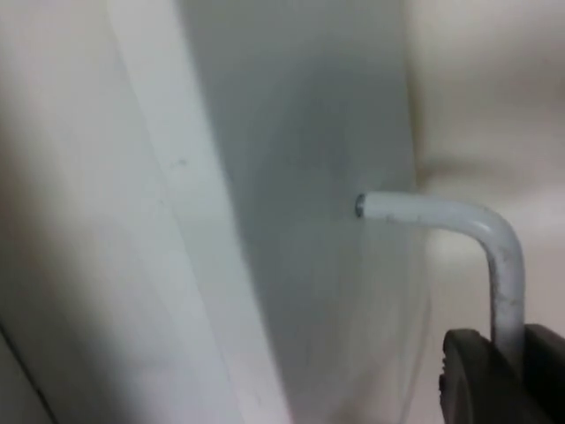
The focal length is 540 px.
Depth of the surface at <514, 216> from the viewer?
0.143 m

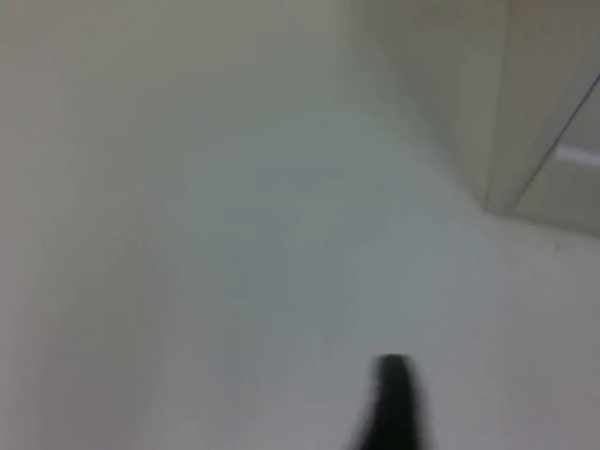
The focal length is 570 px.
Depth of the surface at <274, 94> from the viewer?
0.522 m

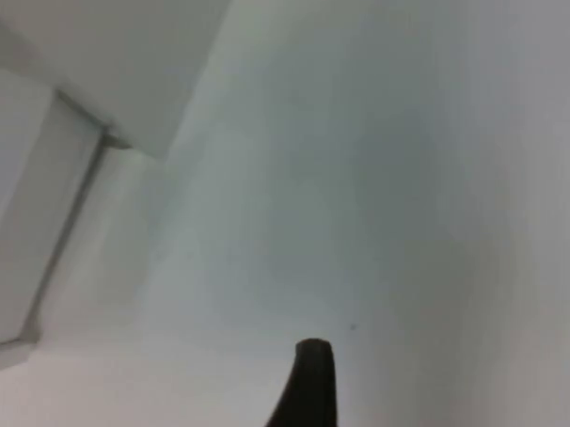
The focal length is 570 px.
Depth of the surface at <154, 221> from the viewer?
0.317 m

